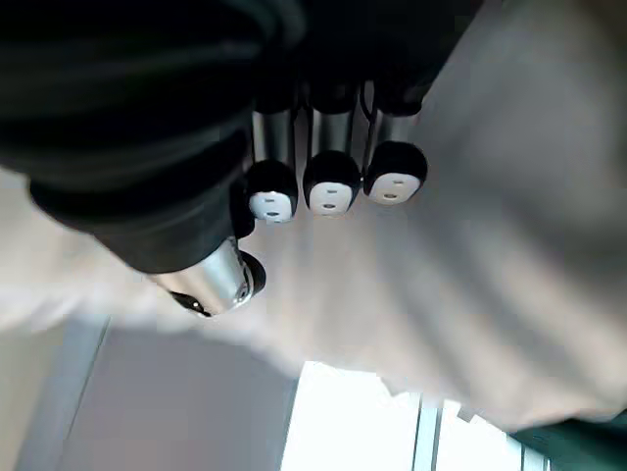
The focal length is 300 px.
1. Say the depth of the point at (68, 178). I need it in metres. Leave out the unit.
0.049
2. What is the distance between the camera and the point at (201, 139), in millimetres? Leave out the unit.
55
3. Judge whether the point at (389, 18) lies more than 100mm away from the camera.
No
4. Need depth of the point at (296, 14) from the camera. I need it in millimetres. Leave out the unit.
60
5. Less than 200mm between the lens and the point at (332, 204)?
Yes
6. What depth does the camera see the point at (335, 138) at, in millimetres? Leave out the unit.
106
